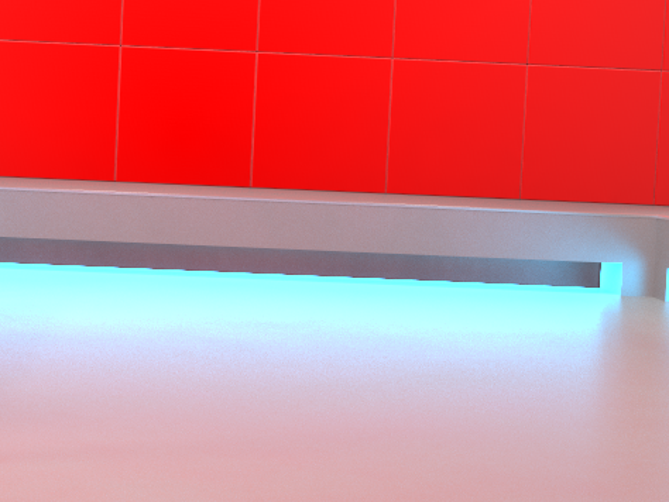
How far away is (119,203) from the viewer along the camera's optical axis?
148 inches

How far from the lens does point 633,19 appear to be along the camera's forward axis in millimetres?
4705

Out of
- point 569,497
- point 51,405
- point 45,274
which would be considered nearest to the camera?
point 569,497

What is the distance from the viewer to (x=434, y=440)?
188 cm

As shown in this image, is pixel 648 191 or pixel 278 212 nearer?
pixel 278 212

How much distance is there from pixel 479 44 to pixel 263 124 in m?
0.85

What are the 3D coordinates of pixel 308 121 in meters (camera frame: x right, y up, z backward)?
(-0.10, 0.48, -4.60)

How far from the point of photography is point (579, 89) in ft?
15.4

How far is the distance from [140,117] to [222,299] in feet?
4.61

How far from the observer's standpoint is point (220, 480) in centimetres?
159

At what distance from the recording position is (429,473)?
1.69 metres

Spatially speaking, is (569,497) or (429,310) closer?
(569,497)

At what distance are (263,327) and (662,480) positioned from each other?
4.23ft

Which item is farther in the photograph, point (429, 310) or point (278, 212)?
point (278, 212)

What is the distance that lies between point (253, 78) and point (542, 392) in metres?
2.51

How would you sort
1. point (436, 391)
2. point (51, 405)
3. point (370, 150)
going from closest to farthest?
point (51, 405)
point (436, 391)
point (370, 150)

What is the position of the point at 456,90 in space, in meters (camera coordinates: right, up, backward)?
(0.45, 0.59, -4.65)

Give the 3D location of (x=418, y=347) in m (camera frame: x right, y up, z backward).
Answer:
(0.18, -0.21, -2.73)

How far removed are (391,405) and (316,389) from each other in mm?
155

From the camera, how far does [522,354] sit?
8.93ft

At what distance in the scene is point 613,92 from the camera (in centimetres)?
472

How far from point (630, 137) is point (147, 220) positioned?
1951 mm

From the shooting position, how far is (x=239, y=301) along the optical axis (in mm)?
3320
